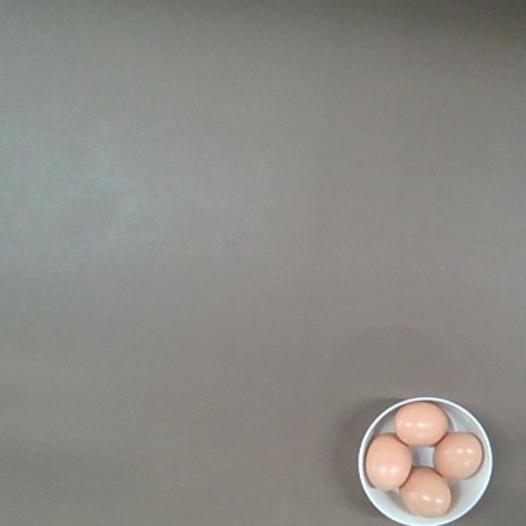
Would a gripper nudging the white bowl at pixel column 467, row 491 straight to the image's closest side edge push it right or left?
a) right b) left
a

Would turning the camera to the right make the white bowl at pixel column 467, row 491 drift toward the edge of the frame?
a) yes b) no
b

